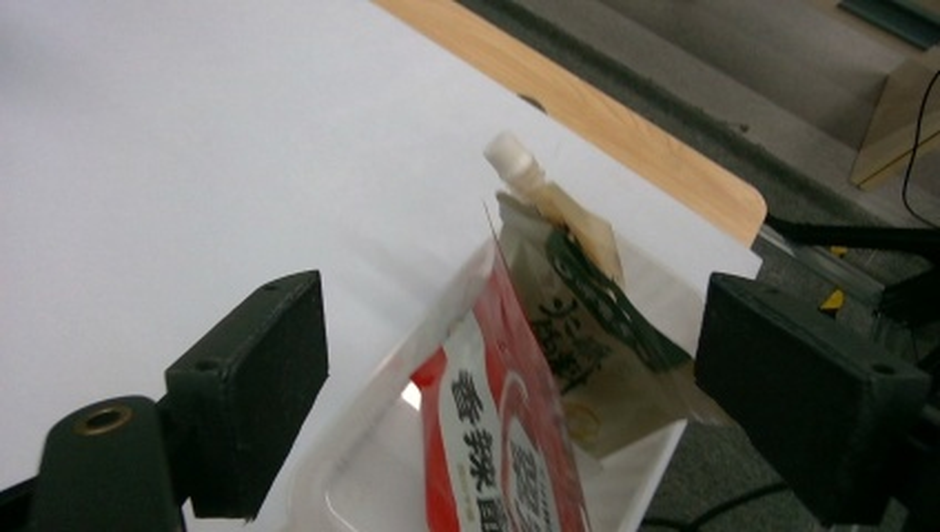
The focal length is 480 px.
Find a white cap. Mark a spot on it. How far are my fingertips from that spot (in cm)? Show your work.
Where the fingertips would meet: at (507, 293), depth ≈ 11.2 cm
White cap: at (517, 167), depth ≈ 22.1 cm
Ahead = object depth − fingertip depth = 22.1 − 11.2 = 10.9 cm
Right of the fingertips ≈ 1.3 cm
Down from the fingertips ≈ -5.1 cm
Distance = √(ahead² + right² + down²) = √(10.9² + 1.3² + (-5.1)²) = 12.1 cm
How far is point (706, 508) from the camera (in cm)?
94.7
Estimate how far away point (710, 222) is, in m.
0.43
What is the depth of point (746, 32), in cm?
158.8
